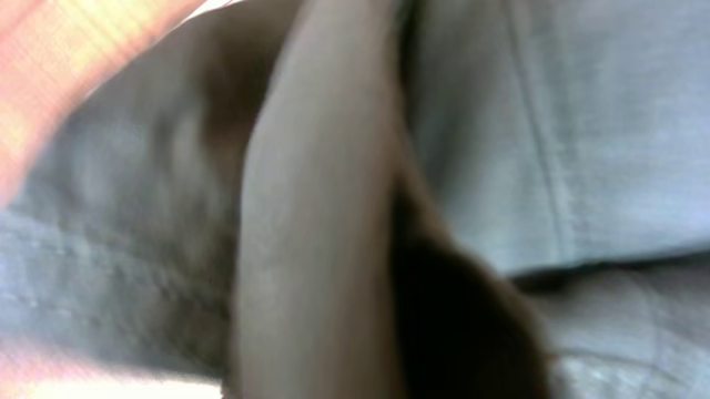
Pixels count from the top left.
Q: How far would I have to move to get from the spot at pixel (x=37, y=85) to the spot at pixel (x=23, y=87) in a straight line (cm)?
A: 0.9 cm.
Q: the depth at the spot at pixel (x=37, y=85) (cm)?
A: 23.6 cm.
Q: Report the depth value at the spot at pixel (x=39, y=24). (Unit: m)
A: 0.234 m.
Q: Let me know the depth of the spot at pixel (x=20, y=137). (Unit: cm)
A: 23.8 cm.
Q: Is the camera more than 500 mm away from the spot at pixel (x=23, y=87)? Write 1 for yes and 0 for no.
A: 0
